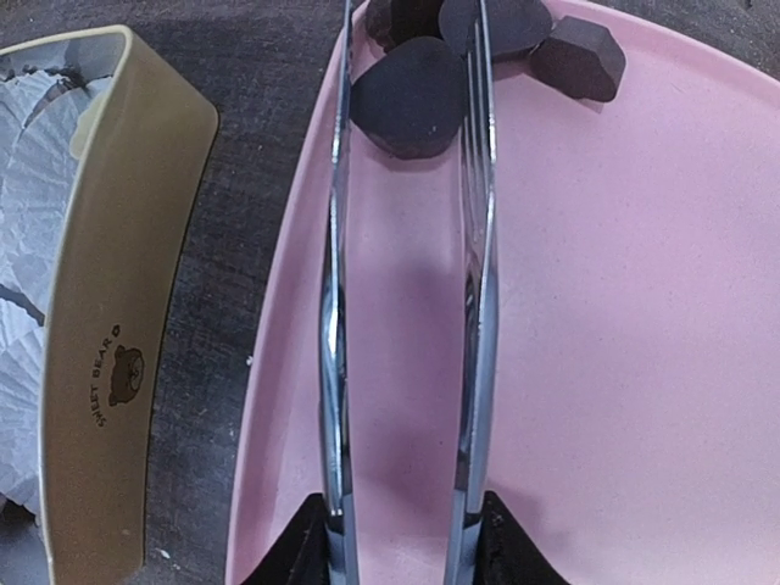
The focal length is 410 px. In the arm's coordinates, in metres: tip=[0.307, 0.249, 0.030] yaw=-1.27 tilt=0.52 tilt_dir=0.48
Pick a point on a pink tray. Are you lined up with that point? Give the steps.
Pink tray: pixel (635, 457)
Going straight down, the gripper lands at: (408, 486)
Error right in the image ≈ 0.069 m
Error up in the image ≈ 0.004 m
Image right, in the arm's axes = (cos(yaw), sin(yaw)) = (cos(-1.27), sin(-1.27)) = (0.296, -0.955)
Image up, in the arm's axes = (-sin(yaw), cos(yaw)) = (0.955, 0.296)
Move = error right × image right + error up × image up = 0.069 × (0.296, -0.955) + 0.004 × (0.955, 0.296) = (0.024, -0.065) m
Target = tip + move = (0.307, 0.249) + (0.024, -0.065) = (0.331, 0.184) m
Length of the move = √(0.024² + (-0.065)²) = 0.069 m
Lined up (within 0.02 m)? 0.069 ≥ 0.02, so no
